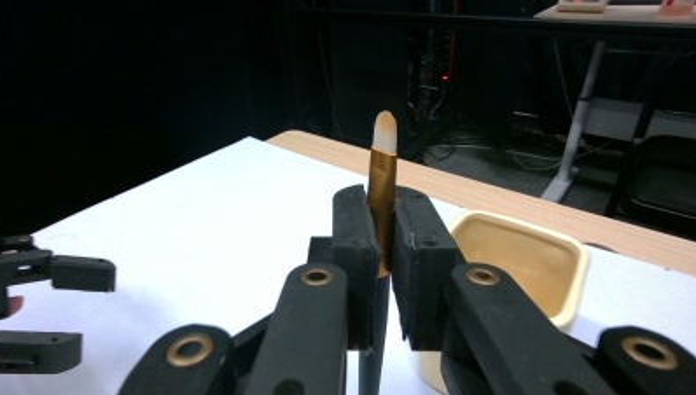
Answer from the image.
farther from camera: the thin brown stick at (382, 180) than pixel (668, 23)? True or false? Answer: False.
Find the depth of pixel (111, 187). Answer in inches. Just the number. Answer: 47.0
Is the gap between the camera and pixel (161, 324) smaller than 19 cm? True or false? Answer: False.
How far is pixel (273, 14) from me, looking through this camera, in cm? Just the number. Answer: 145.8
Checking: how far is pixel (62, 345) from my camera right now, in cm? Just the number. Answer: 19.8
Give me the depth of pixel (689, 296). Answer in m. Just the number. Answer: 0.325
